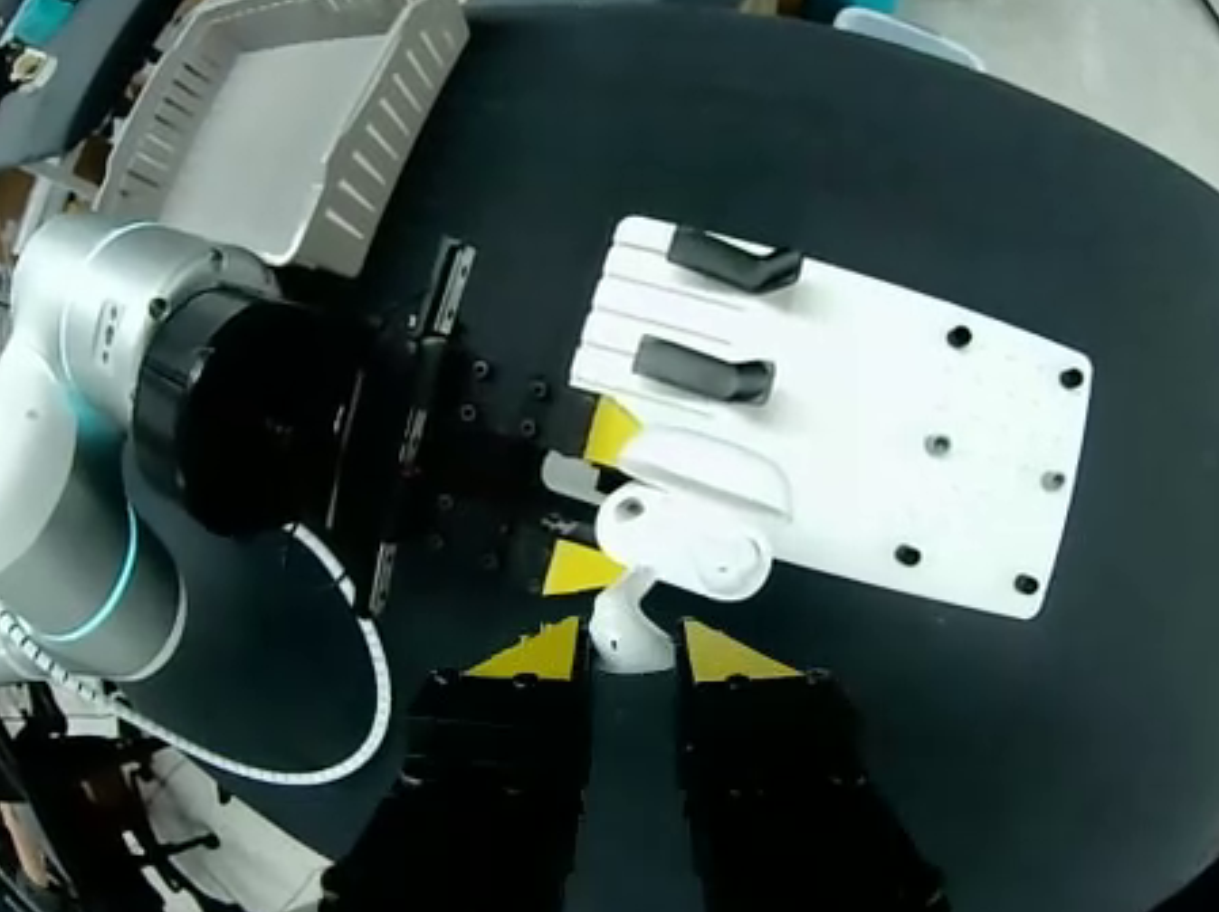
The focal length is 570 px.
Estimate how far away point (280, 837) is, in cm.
102.0
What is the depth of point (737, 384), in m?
0.273
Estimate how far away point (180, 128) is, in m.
0.391
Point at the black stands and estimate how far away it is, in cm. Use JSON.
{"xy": [704, 370], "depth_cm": 27.5}
